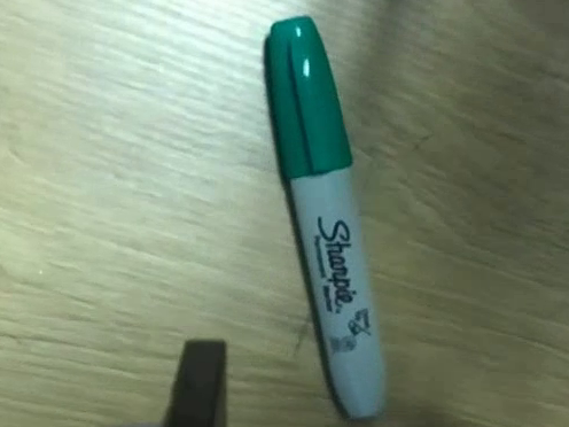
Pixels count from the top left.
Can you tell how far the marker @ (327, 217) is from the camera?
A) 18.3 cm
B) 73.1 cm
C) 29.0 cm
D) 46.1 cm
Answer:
C)
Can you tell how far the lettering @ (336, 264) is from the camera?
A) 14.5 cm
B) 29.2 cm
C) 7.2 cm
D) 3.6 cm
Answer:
B)
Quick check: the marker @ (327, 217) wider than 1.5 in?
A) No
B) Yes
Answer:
A)
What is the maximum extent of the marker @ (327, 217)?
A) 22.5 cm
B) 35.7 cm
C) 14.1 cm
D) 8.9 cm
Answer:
C)
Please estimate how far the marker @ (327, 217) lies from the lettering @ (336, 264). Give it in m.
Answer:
0.017 m
